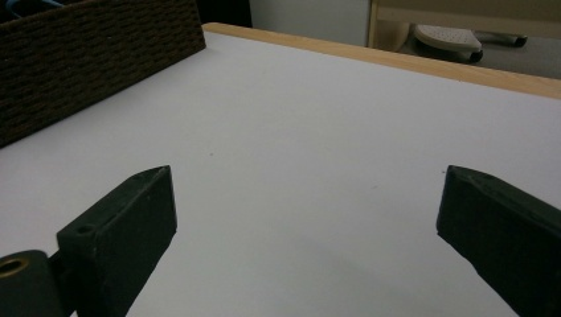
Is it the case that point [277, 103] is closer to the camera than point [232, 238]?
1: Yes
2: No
2
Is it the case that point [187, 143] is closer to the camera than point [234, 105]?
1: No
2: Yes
2
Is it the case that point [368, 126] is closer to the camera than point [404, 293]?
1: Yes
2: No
2
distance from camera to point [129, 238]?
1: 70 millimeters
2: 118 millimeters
1
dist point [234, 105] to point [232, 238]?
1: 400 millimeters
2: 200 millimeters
2
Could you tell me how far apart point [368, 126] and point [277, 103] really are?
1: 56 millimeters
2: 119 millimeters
2
